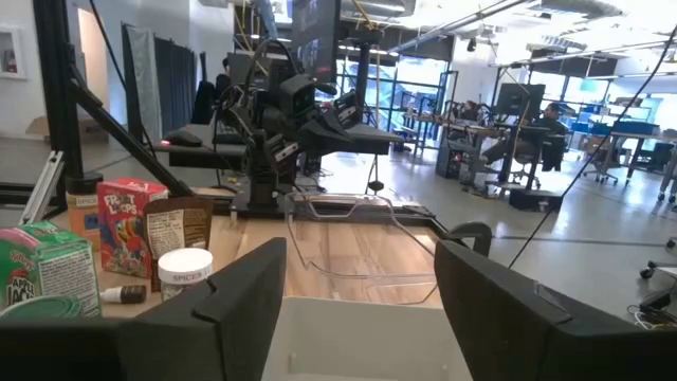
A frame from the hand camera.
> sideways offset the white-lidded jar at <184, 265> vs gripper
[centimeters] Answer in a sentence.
Measured left/right from the fingertips, the white-lidded jar at <184, 265> sits 13.9 centimeters to the left.
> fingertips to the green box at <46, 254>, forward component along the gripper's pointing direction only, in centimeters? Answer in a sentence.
The forward distance from the fingertips along the tool axis to the green box at <46, 254> is 13.0 centimeters.
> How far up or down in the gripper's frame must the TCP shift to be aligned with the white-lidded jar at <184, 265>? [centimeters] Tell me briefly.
Go 10.4 centimeters down.
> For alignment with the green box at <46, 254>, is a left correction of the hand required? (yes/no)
yes
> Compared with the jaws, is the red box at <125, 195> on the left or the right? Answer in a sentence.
Compared with the jaws, the red box at <125, 195> is off to the left.
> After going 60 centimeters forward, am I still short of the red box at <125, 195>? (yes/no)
no
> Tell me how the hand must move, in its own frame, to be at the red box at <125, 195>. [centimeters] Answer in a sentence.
You'd move 27.6 centimeters to the left, 9.8 centimeters down and 30.3 centimeters forward.
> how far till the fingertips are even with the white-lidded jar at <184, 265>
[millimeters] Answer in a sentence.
Depth-wise, along the approach, the white-lidded jar at <184, 265> lies in front of the fingers by 154 millimeters.
